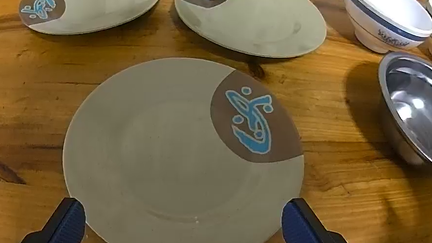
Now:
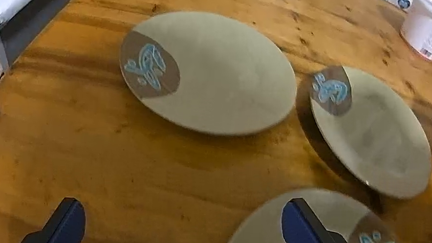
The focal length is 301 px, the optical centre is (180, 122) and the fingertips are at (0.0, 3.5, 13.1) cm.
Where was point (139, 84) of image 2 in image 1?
[30, 18]
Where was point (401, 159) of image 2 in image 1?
[284, 29]
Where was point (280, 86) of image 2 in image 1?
out of view
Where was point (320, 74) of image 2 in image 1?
out of view
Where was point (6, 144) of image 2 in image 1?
out of view
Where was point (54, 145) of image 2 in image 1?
out of view
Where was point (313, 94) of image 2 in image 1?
out of view
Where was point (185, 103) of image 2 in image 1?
[66, 21]
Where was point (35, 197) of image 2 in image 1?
out of view
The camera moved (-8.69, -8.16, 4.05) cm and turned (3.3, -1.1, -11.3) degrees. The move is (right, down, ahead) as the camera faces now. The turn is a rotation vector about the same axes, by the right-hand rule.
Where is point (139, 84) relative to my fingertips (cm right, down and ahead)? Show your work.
Same point in image 1: (30, 18)
Lens distortion: too large to triangulate
Depth ≈ 21.5 cm
Right of the camera = (x − centre x) × depth ÷ focal length = (139 − 180) × 21.5 ÷ 301 = -2.9 cm
Down from the camera = (y − centre y) × depth ÷ focal length = (84 − 122) × 21.5 ÷ 301 = -2.7 cm
Offset = (right, down, depth) − fingertips = (-2.9, -2.7, 21.5) − (0.0, 3.5, 13.1) = (-2.9, -6.2, 8.4) cm
Between the fingers? no
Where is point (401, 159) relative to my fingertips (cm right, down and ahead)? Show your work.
Same point in image 1: (284, 29)
Lens distortion: too large to triangulate
Depth ≈ 22.4 cm
Right of the camera ≈ 20.7 cm
Down from the camera ≈ 3.5 cm
Offset = (right, down, depth) − fingertips = (20.7, 3.5, 22.4) − (0.0, 3.5, 13.1) = (20.7, 0.0, 9.3) cm
Between the fingers? no
